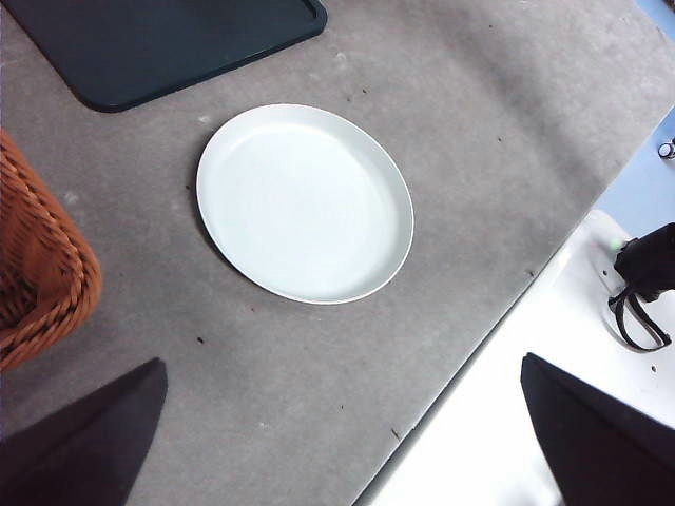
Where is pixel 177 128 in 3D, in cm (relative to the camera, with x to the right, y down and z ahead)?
(-13.9, -10.4, 39.9)

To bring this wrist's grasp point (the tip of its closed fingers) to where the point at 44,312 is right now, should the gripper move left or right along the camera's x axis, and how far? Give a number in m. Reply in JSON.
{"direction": "left", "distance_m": 0.165}

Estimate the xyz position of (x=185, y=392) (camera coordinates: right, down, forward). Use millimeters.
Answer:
(-107, 93, 320)

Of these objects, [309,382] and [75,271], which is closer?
[75,271]

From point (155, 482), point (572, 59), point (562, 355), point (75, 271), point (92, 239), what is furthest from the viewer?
point (572, 59)

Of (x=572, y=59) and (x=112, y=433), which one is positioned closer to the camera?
(x=112, y=433)

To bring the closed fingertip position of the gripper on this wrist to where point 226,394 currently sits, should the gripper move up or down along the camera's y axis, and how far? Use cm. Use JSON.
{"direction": "down", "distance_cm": 6.7}

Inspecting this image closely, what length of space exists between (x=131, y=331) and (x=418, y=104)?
0.366 metres

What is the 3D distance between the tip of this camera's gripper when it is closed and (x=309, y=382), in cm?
24.2

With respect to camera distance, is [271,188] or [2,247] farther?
[271,188]

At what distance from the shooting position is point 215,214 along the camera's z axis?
0.373 metres

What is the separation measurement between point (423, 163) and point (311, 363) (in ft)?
0.785

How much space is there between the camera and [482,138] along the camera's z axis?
0.535m

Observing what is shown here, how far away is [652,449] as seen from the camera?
0.078 meters

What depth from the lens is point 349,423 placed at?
1.157 feet

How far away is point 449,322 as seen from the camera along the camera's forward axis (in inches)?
16.55

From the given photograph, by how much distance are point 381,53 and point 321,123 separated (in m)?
0.148

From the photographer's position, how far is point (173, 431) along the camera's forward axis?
1.013 feet

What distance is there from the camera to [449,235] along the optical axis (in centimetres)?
46.0

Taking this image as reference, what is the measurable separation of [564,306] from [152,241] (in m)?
0.387

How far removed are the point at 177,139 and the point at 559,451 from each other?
0.370 m

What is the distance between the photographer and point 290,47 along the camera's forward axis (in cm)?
48.4

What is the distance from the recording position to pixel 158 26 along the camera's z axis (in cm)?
42.9

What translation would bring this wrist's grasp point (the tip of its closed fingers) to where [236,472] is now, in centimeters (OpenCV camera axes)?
(-7.2, 11.3, 19.0)

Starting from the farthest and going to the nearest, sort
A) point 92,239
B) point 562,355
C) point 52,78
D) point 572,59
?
1. point 572,59
2. point 562,355
3. point 52,78
4. point 92,239

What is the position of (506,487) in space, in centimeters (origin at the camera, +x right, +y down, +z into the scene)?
(12.6, 18.4, 37.8)

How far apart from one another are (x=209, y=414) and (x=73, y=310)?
0.372ft
